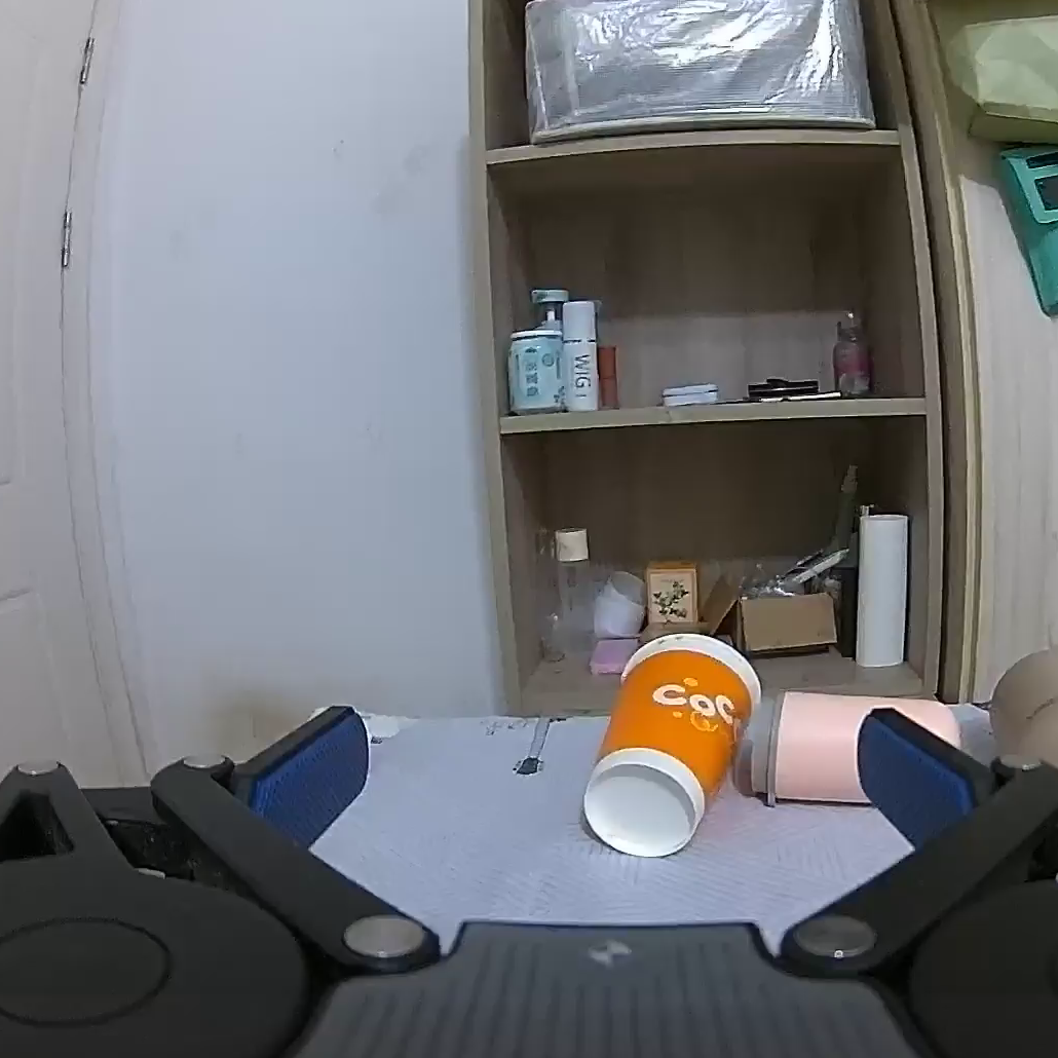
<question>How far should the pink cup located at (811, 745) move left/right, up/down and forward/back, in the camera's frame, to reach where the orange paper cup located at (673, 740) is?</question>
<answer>left 0.079 m, up 0.010 m, back 0.017 m</answer>
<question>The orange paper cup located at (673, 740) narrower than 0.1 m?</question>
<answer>yes</answer>
